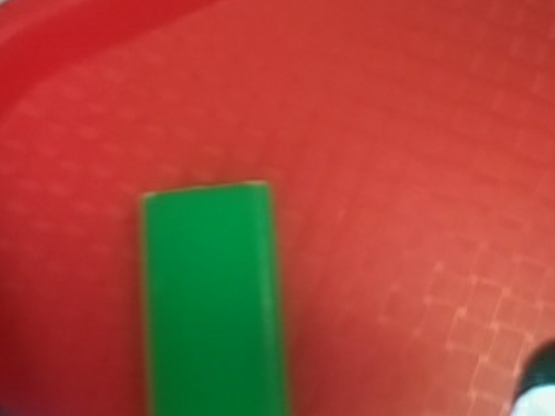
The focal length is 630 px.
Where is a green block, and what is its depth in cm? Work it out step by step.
Position in the image: (214, 329)
Opposite edges: (145, 334), (282, 325)
Size in the image = sqrt((282 - 145)**2 + (334 - 325)**2) = 137 px
Actual size ~ 2.9 cm
Depth = focal length * actual size / size in the image = 630 * 2.9 / 137 = 13.3 cm
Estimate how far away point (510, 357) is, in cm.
14.4
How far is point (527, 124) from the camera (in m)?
0.156
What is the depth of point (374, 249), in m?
0.150
